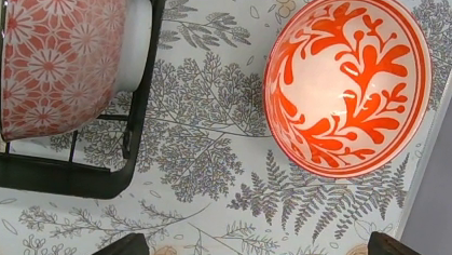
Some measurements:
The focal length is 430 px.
Robot self-check: advance 0.23 meters in gripper direction; still short of the red-patterned bowl at x=347, y=75?
=> No
What lateral offset separates the rack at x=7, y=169 from the gripper's fingertips? Use a full sentence.
=> Measured left/right from the fingertips, the rack sits 0.140 meters to the left.
lateral delta fingertips to the red-patterned bowl at x=347, y=75
Use a full sentence.
=> Seen from the wrist camera, the red-patterned bowl at x=347, y=75 is offset from the fingertips by 0.063 meters to the right.
Along the approach direction, how far is the rack past the fingertips? Use a full sentence.
=> Measured along the approach axis, the fingertips are short of the rack by 0.077 meters.
